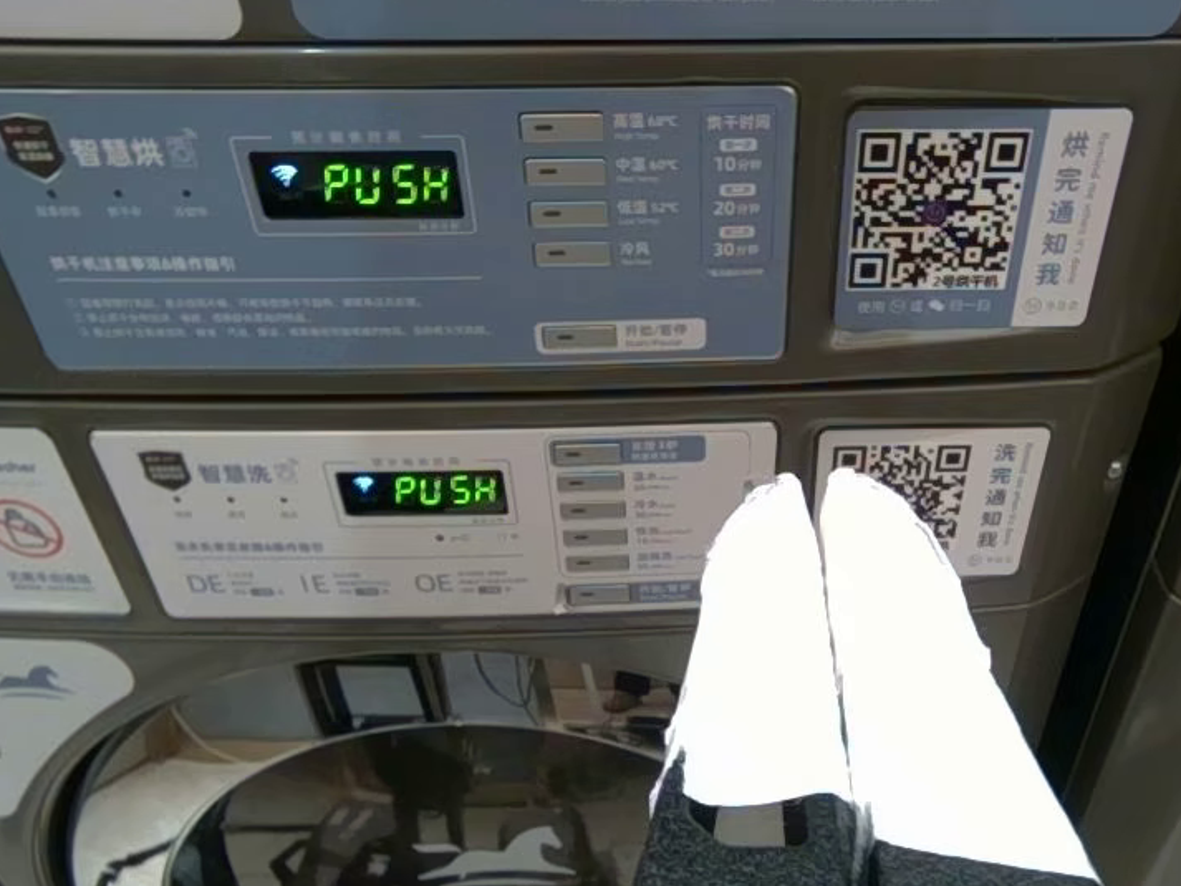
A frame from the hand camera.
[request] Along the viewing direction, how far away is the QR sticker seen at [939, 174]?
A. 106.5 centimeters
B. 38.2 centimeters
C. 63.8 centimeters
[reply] B
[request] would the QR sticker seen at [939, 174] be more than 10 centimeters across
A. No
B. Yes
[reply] A
